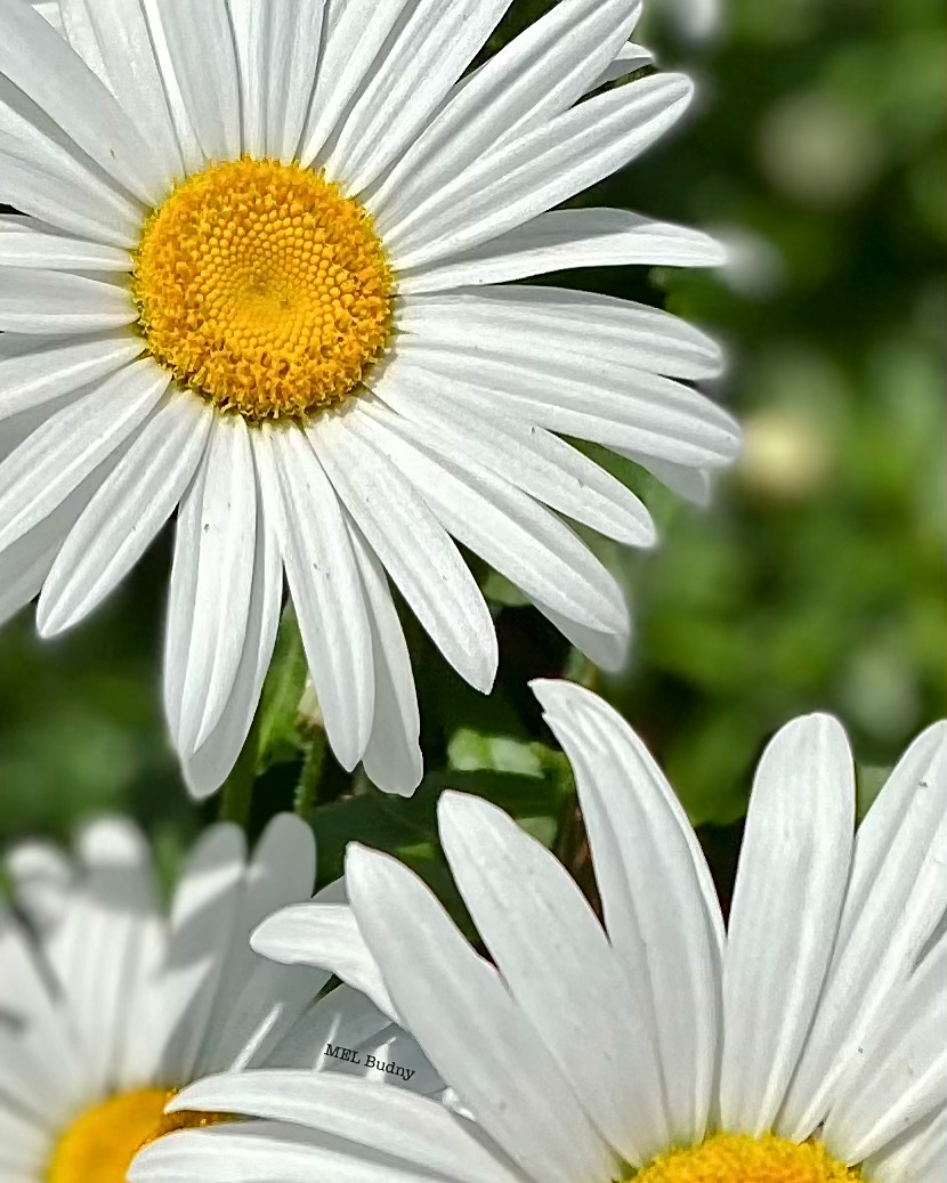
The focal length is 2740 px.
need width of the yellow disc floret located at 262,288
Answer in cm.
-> 2 centimetres
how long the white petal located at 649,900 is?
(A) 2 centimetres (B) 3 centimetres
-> B
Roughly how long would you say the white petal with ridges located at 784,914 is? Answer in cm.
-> 3 centimetres
